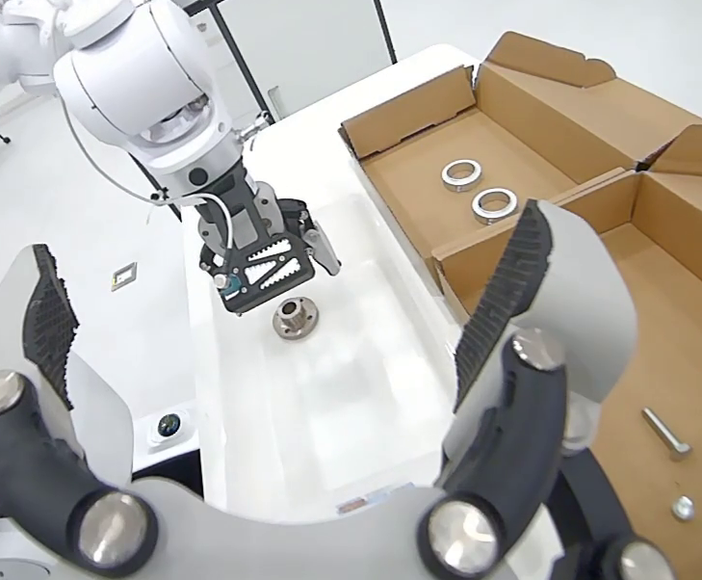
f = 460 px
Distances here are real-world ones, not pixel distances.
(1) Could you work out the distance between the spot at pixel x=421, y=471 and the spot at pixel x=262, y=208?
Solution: approximately 257 millimeters
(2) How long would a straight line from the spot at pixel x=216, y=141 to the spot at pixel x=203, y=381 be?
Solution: approximately 312 millimeters
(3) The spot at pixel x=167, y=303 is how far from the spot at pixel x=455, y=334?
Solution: approximately 1430 millimeters
